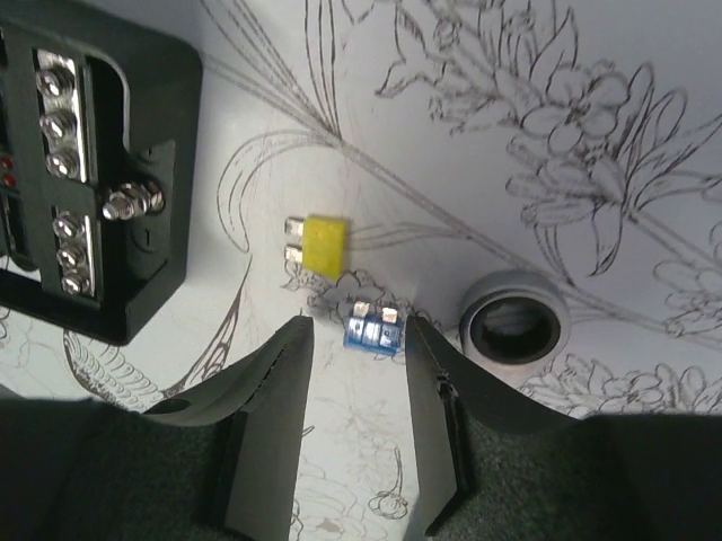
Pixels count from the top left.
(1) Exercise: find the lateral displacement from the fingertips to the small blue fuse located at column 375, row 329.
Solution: right by 0.4 inches
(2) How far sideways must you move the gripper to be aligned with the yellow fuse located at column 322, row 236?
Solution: left by 0.3 inches
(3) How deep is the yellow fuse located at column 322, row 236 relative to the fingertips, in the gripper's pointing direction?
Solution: 0.6 inches
